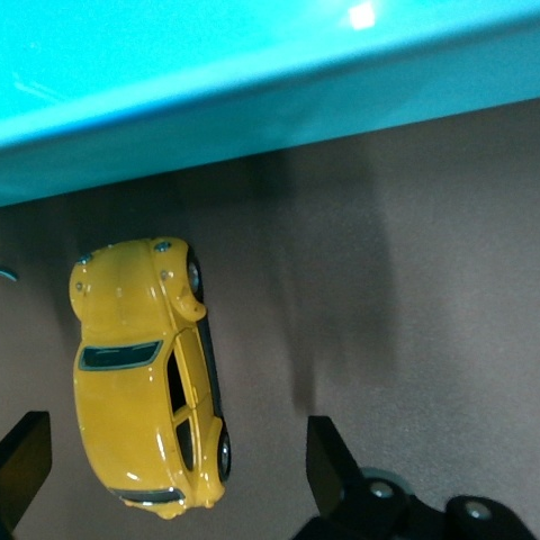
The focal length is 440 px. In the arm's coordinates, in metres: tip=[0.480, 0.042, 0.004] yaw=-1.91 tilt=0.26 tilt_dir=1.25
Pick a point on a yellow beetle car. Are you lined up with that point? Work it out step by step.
Yellow beetle car: at (152, 426)
Going straight down, the gripper lands at: (179, 439)
Error right in the image ~ -0.001 m
Error up in the image ~ 0.015 m
Image right, in the arm's axes = (cos(yaw), sin(yaw)) = (cos(-1.91), sin(-1.91)) = (-0.333, -0.943)
Image up, in the arm's axes = (-sin(yaw), cos(yaw)) = (0.943, -0.333)
Move = error right * image right + error up * image up = -0.001 * (-0.333, -0.943) + 0.015 * (0.943, -0.333) = (0.014, -0.004) m
New position = tip + move = (0.480, 0.042) + (0.014, -0.004) = (0.494, 0.038) m
Length of the move = sqrt(0.014**2 + (-0.004)**2) = 0.015 m
Lined up (within 0.02 m)? 0.015 < 0.02, so yes
